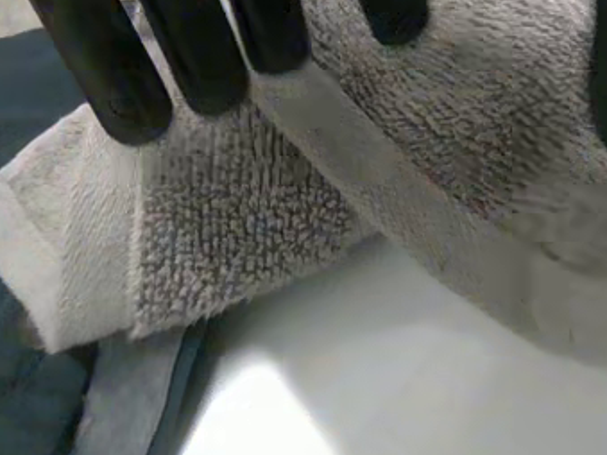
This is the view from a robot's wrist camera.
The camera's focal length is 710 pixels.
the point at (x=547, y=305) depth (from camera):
142 millimeters
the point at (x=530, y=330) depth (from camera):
142 millimeters
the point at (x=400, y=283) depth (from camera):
174 millimeters
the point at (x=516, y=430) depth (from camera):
131 millimeters
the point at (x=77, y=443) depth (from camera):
197 millimeters
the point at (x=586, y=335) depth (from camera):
135 millimeters
